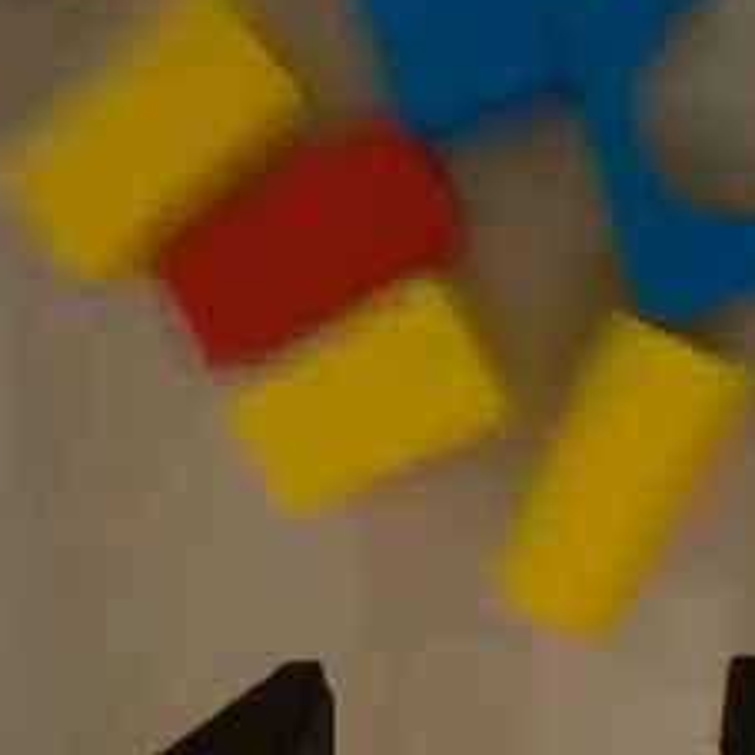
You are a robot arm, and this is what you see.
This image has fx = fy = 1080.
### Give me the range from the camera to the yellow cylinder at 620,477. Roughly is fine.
8 in.

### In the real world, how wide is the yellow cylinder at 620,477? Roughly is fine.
1 in.

